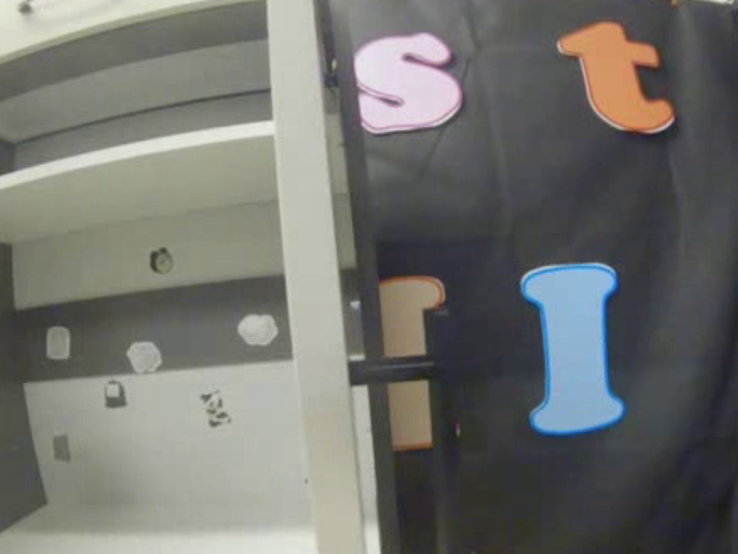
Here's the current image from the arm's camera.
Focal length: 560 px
Query: Estimate the camera's range to the spot at pixel column 552, row 187. Report lengths in cm.
Result: 94.2
Query: Which is nearest the camera out of the spot at pixel column 234, row 380 and the spot at pixel column 584, row 63?
Result: spot at pixel column 234, row 380
Query: What's the distance to the spot at pixel column 610, row 224 from the camera position in cm?
Result: 92.0
Query: Can you tell how far the spot at pixel column 236, row 122 is from the camera in cm?
Result: 77.2
Query: Range to the spot at pixel column 530, row 129 in cm?
Result: 96.7
Query: Could you check if the spot at pixel column 681, row 322 is closer to the camera than 200 cm? Return a boolean.
Result: true
Query: Taking depth into account, what's the distance between the spot at pixel column 681, row 322 and the spot at pixel column 234, row 380 in cm?
Result: 77.7
